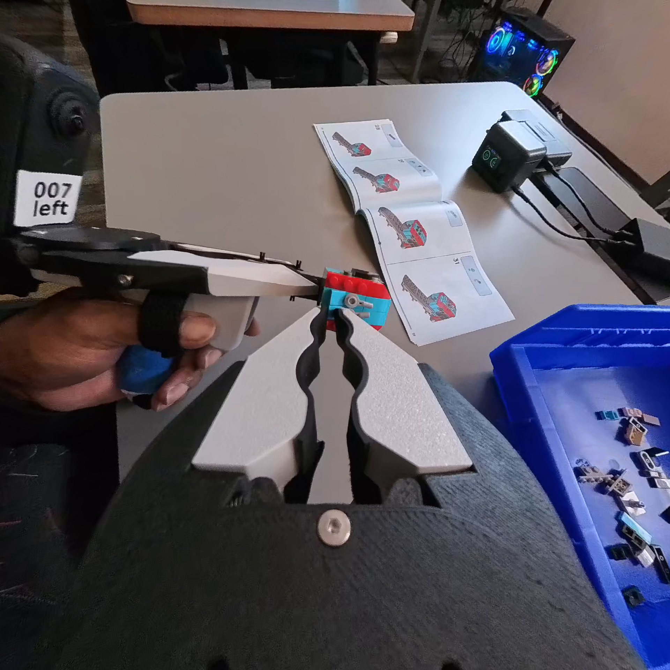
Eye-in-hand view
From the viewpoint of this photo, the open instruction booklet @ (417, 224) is 33.8cm away.
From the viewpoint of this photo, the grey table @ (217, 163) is 36.8cm away.
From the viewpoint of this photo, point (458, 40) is 244.6cm away.
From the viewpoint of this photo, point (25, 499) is 18.5cm away.
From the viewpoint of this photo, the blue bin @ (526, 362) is 23.0cm away.
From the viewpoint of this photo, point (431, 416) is 7.8cm away.
